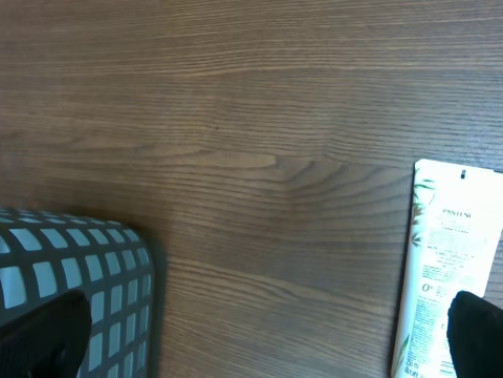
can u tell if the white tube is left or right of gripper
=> right
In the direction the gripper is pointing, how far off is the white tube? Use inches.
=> about 7.0 inches
